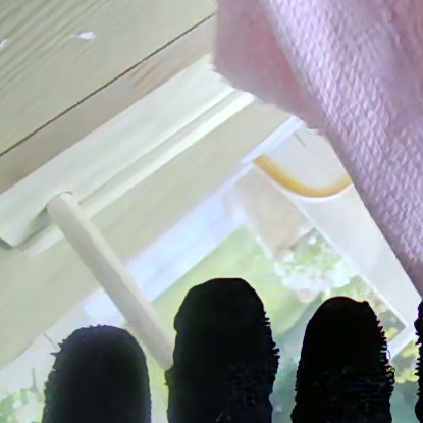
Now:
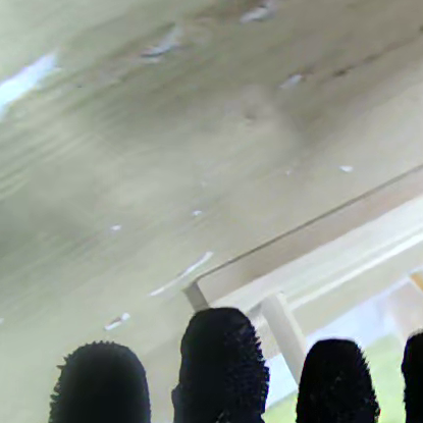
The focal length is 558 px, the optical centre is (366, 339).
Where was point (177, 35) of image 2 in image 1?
out of view
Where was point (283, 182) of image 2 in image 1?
[6, 59]
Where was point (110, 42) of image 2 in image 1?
out of view
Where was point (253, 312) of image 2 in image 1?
[41, 221]
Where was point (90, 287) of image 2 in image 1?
out of view
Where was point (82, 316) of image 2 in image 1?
out of view
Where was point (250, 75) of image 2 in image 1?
out of view
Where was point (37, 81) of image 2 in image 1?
out of view
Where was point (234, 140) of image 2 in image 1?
out of view
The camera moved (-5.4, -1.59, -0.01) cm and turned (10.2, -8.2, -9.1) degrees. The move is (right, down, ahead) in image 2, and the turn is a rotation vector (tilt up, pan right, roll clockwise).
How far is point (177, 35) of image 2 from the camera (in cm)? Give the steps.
Match in image 1: out of view, so can't triangulate
Estimated depth ≈ 15.2 cm
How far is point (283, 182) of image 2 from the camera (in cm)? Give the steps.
Match in image 1: (6, 59)
Lens distortion: small
With the camera's turn undone = (6, 59) rotated by (-10.2, 8.2, 9.1) degrees = (164, 149)
Shift in x = 164 - 283 = -119 px
Pixels from centre = 164 - 366 = -202 px
Depth = (focal length · move right - pixels from centre · move ahead) / shift = (558 · (-5.4) - (-202) · (-0.01)) / (-119) = (-3013.2 - 2.02) / (-119) = -3015.22 / (-119) = 25.3 cm
